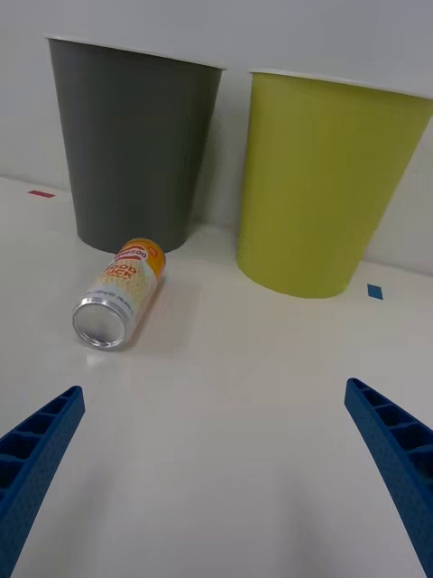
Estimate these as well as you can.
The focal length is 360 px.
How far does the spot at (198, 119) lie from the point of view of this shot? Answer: ~405 mm
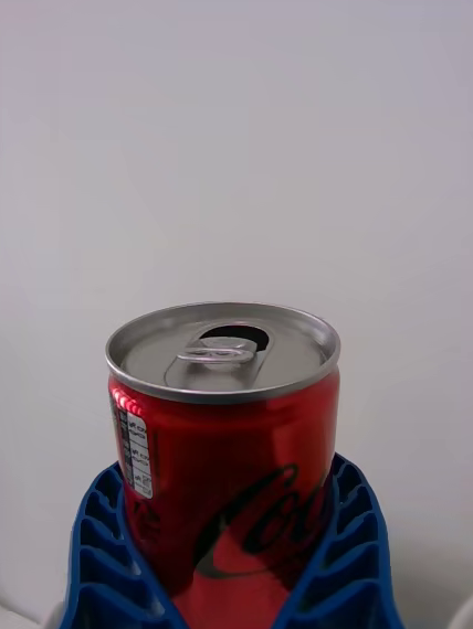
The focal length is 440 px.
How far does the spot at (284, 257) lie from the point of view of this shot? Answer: ~333 mm
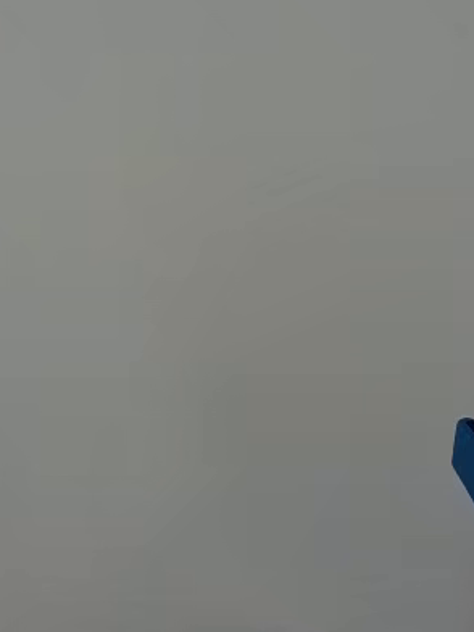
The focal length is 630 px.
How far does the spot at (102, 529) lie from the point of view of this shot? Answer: ~304 mm
